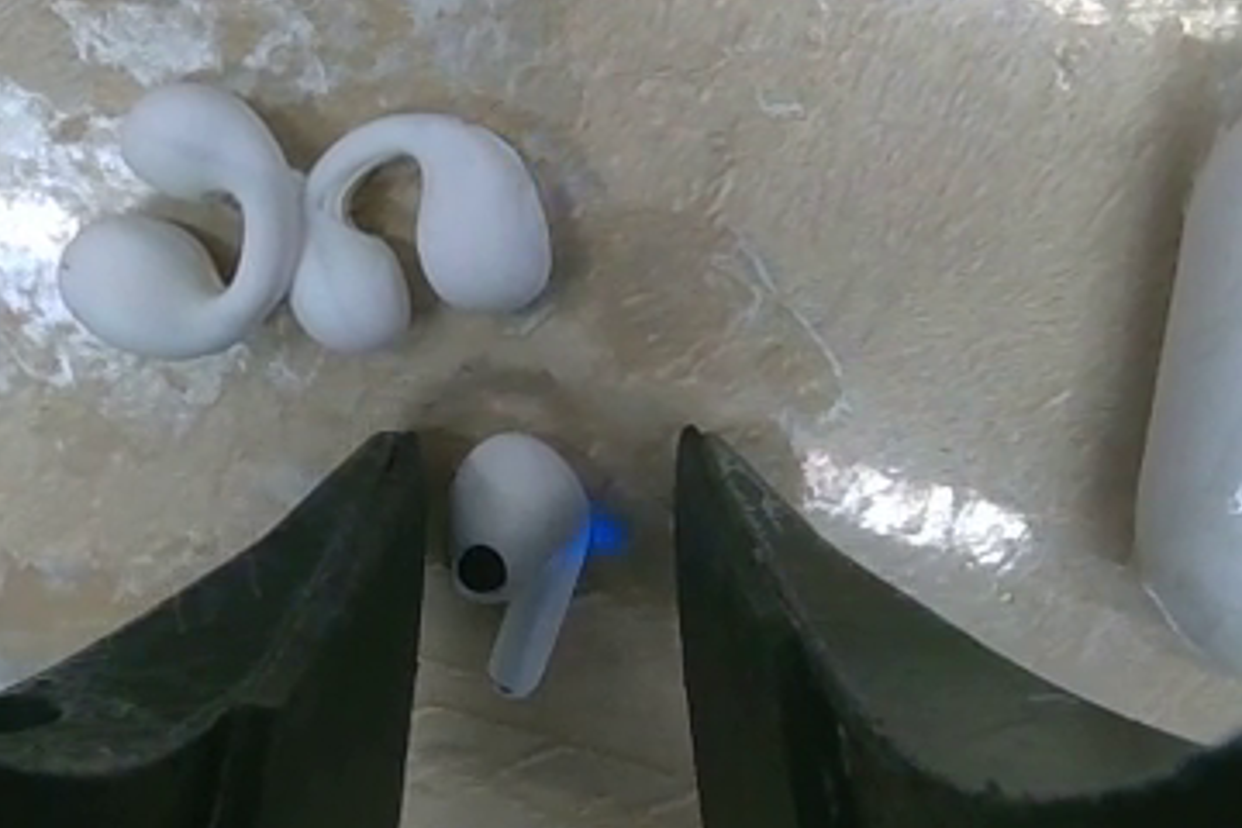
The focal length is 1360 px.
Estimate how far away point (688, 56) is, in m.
0.14
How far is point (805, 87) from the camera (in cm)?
14.2
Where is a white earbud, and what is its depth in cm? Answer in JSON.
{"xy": [519, 512], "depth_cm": 14.3}
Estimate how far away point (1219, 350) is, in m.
0.13
